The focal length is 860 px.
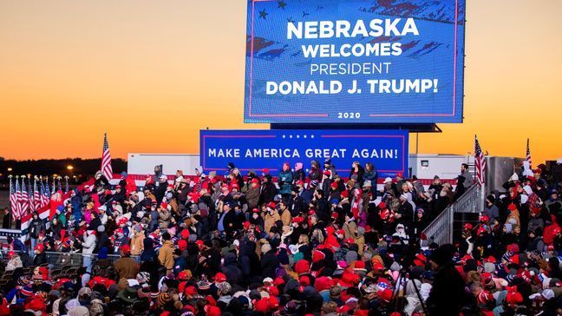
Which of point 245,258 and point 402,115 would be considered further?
point 402,115

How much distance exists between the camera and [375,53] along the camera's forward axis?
1004 inches

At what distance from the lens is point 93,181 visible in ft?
89.5

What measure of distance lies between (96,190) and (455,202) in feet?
36.8

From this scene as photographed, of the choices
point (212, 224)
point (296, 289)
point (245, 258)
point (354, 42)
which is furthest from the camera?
point (354, 42)

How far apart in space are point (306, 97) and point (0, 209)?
36.7 meters

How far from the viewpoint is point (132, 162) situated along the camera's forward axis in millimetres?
30109

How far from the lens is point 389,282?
48.4 ft

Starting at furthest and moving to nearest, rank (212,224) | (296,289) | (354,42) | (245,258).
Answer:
(354,42)
(212,224)
(245,258)
(296,289)

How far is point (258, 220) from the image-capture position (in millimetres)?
21297

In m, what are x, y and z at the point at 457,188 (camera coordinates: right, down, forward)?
(4.55, 0.79, 22.14)

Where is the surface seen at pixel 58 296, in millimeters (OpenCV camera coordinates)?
(-4042, 2513, 15617)

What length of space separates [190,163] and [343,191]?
892cm

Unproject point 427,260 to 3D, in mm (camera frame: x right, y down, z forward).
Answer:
(2755, 1937, 16203)

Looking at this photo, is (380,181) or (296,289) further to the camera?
(380,181)

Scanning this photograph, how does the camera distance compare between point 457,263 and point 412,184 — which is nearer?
point 457,263

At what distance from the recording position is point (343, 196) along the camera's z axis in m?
21.5

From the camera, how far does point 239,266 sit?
1703cm

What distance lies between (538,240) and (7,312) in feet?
34.0

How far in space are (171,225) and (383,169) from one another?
6641mm

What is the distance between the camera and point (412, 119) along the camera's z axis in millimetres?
25031

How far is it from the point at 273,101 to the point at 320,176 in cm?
389

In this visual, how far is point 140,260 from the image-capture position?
19969mm
